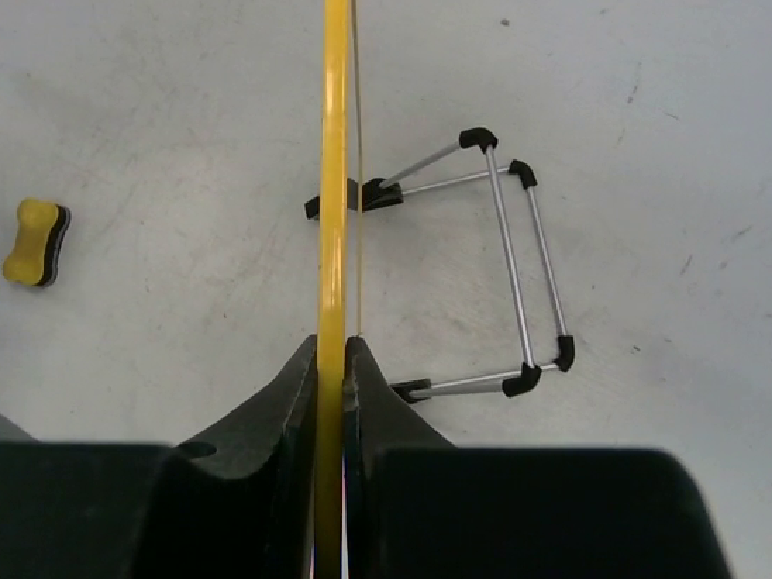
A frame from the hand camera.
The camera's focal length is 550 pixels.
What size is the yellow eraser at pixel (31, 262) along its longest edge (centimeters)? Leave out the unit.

7.1

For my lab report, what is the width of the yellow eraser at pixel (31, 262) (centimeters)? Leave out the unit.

3.5

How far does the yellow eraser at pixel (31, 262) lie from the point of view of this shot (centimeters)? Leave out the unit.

45.7

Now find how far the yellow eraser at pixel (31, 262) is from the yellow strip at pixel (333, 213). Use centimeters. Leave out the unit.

43.2

